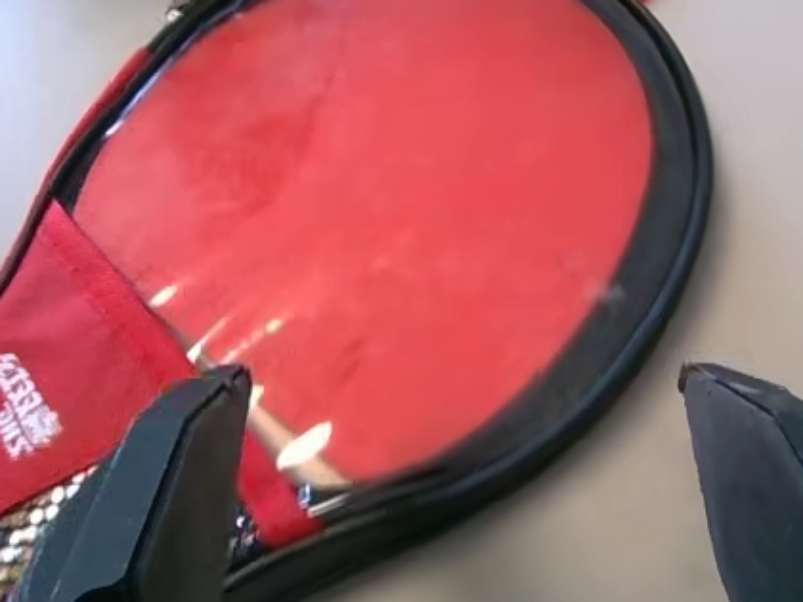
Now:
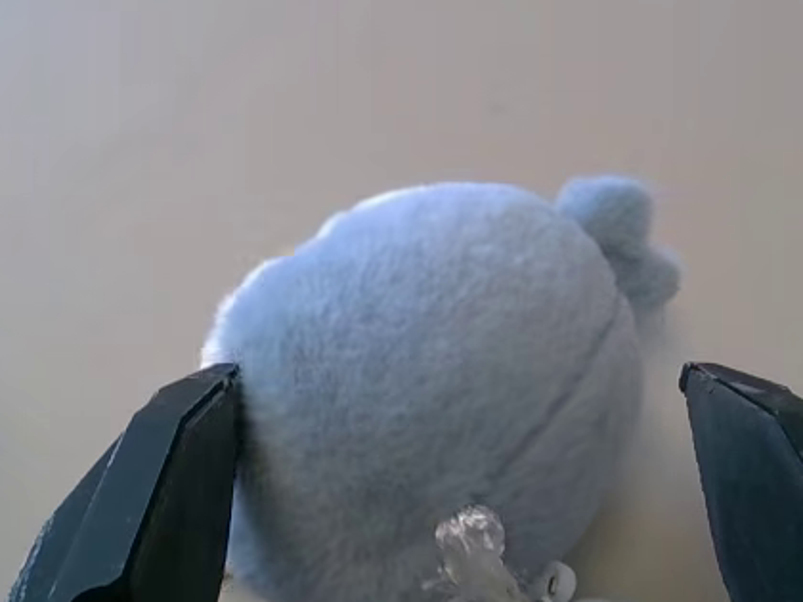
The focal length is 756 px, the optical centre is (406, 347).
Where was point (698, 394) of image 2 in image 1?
on the gripper
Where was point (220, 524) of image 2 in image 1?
on the gripper
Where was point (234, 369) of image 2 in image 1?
on the gripper
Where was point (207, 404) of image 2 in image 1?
on the gripper
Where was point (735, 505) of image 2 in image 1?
on the gripper
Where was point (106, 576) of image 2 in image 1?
on the gripper
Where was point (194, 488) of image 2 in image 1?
on the gripper
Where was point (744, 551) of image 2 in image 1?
on the gripper
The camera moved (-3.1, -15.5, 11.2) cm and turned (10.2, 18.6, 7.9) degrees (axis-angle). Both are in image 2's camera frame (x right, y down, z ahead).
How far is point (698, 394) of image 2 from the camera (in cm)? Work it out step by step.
Same point in image 1: it moves with the camera, so can't triangulate
Estimated depth ≈ 11.6 cm
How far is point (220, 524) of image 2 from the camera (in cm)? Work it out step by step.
Same point in image 1: it moves with the camera, so can't triangulate
Estimated depth ≈ 10.4 cm
